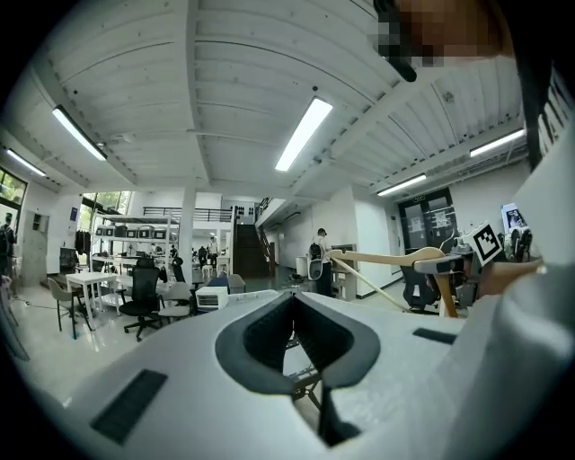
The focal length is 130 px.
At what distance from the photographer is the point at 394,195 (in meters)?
3.84

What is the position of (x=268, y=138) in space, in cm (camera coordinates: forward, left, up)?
(177.5, 31.5, 131.0)

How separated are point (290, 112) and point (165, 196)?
744.9cm

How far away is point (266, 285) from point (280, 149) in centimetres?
325.0

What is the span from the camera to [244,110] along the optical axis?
1259 millimetres

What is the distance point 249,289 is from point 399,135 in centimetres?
431.4

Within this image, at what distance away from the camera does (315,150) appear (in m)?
2.06

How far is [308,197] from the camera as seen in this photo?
11.952 feet

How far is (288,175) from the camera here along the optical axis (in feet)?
9.41

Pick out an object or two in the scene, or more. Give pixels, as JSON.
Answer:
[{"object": "hanger", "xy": [387, 259]}]

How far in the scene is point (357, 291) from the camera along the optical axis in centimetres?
282.1

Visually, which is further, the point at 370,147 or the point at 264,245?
the point at 264,245

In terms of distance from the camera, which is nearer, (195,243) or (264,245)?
(264,245)

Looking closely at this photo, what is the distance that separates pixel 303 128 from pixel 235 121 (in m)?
0.92

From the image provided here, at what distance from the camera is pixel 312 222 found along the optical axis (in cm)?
466.3

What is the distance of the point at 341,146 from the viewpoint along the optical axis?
174.4 centimetres

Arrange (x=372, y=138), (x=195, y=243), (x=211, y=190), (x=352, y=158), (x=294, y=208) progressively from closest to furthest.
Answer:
(x=372, y=138) < (x=352, y=158) < (x=211, y=190) < (x=294, y=208) < (x=195, y=243)

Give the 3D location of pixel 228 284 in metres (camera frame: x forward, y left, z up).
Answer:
(2.030, 1.005, -0.940)
